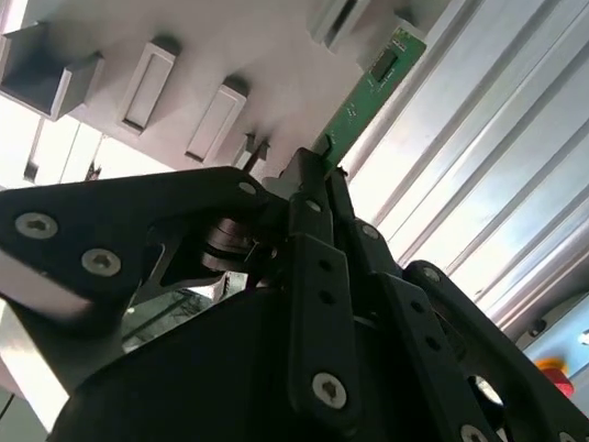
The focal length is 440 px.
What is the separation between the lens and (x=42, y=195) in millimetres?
80

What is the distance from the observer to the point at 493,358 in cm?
10.5

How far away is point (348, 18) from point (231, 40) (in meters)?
0.071

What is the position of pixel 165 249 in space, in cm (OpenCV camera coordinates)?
(-3.0, 0.6, 10.0)

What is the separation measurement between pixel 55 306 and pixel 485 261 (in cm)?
34.2

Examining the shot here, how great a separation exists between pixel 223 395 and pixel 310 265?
1.34 inches

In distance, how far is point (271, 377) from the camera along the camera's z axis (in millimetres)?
72

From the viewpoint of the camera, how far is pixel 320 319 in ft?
0.261

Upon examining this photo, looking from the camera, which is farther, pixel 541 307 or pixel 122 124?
pixel 541 307

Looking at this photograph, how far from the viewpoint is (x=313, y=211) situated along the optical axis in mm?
125

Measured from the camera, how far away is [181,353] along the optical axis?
0.069m

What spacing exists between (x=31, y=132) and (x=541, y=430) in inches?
12.68

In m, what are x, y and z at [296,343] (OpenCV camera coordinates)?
(0.000, 0.020, 0.072)

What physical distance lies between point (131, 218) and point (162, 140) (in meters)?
0.212

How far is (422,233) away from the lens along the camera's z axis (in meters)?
0.338

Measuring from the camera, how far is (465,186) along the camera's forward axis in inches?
12.40

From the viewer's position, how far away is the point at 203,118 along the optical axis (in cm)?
27.2

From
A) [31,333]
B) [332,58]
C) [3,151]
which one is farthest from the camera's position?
[3,151]

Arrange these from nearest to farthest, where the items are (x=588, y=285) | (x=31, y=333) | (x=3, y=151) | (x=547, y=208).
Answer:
1. (x=31, y=333)
2. (x=3, y=151)
3. (x=547, y=208)
4. (x=588, y=285)

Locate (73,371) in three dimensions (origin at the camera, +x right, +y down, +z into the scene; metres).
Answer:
(-0.034, 0.023, 0.067)

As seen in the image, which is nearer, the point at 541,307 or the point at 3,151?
the point at 3,151

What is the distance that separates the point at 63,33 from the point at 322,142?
0.614ft
